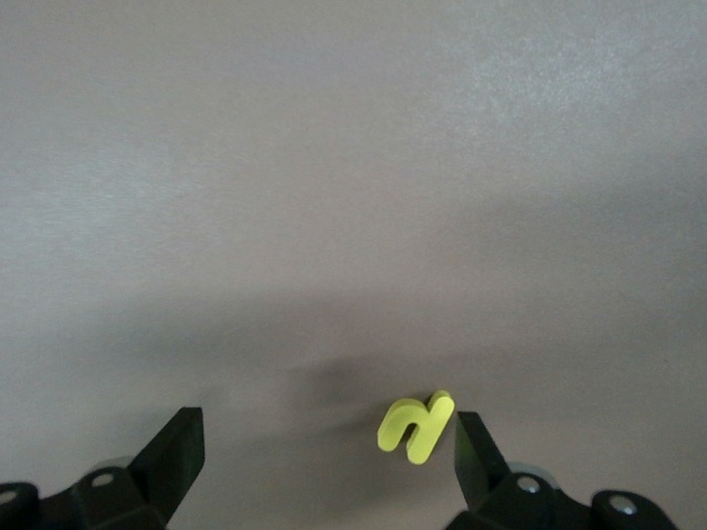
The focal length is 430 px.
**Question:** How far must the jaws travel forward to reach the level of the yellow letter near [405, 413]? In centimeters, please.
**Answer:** about 1.5 centimeters

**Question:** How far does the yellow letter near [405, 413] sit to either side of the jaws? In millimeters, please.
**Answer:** right 31 millimeters

